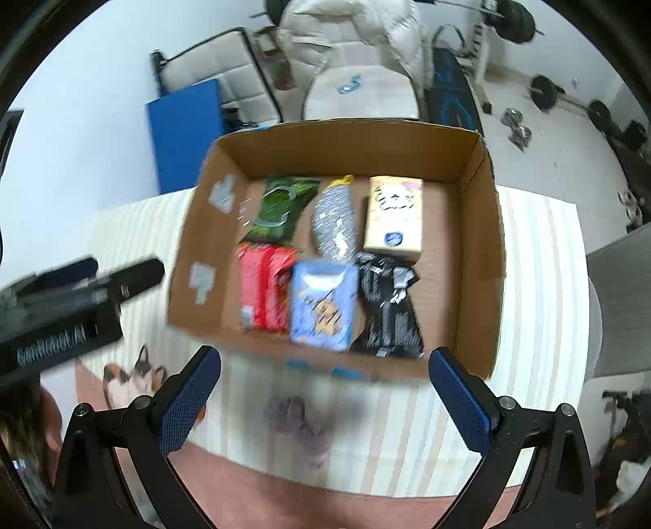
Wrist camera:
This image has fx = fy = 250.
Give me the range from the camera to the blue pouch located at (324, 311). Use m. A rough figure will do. 0.26 metres
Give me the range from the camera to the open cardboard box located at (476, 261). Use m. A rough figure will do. 0.22 metres
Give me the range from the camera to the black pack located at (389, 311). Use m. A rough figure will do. 0.26 metres
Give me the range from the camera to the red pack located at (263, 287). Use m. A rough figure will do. 0.29 metres
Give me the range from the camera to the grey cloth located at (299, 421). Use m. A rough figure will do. 0.26 metres
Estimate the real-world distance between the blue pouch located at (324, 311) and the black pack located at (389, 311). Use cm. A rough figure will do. 7 centimetres
